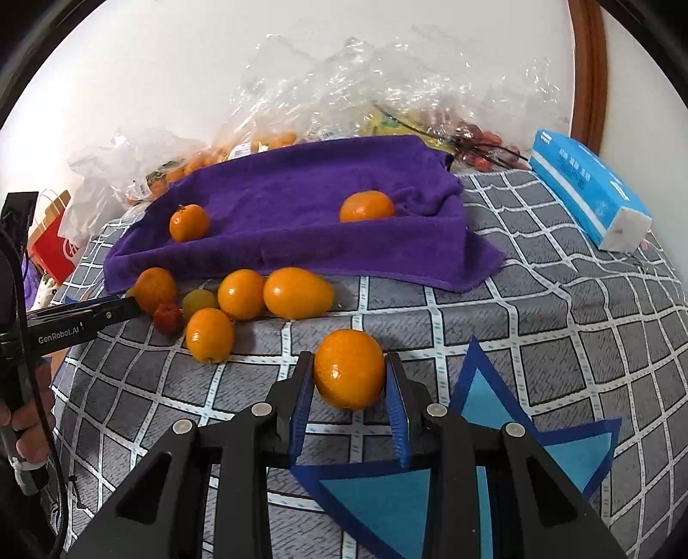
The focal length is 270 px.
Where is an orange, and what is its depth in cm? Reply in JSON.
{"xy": [349, 360], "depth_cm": 10.4}
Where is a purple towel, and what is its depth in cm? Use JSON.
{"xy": [271, 206], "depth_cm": 26.3}
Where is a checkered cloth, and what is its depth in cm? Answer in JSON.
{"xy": [555, 348], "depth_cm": 11.2}
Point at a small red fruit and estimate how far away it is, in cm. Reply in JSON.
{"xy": [168, 319], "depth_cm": 15.7}
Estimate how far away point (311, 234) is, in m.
0.17
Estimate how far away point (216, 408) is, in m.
0.12
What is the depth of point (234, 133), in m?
0.37
